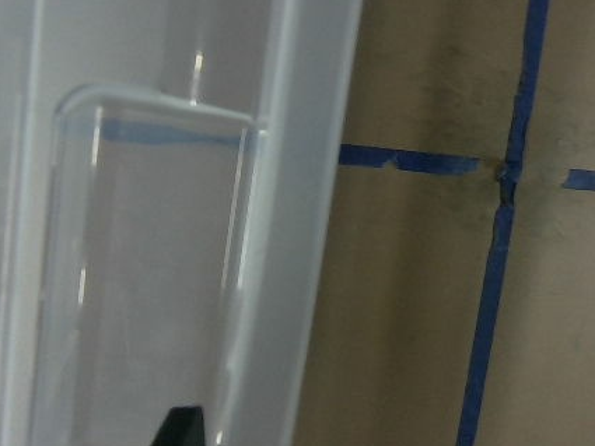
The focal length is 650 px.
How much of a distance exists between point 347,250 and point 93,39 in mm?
154

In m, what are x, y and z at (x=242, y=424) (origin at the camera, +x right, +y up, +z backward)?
(-0.028, -0.104, -0.345)

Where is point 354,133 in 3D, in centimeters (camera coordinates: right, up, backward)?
(2.8, 4.3, -30.8)

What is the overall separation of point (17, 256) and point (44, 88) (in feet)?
0.258

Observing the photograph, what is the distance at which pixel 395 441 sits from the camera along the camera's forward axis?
0.347 metres

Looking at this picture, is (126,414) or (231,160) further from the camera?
(126,414)

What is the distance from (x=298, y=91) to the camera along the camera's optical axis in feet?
0.998

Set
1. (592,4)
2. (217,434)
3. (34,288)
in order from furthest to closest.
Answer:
1. (217,434)
2. (34,288)
3. (592,4)

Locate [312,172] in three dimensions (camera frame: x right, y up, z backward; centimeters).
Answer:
(0.7, 2.4, -31.3)

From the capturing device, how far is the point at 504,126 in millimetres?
306

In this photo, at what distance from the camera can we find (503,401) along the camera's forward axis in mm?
341

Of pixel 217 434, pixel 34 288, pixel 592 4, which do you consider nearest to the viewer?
pixel 592 4

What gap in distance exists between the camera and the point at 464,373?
1.106 feet

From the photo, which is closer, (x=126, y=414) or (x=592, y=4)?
(x=592, y=4)

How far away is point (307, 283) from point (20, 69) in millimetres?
164

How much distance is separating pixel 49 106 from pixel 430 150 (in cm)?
17.7

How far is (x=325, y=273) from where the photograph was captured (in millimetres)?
325

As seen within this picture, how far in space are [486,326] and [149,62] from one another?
0.211 metres

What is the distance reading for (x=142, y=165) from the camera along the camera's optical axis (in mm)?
313

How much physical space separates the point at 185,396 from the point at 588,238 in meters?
0.219

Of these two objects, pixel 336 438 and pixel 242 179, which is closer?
pixel 242 179

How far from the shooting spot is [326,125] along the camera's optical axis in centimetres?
30.8

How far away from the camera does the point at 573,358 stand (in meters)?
0.334
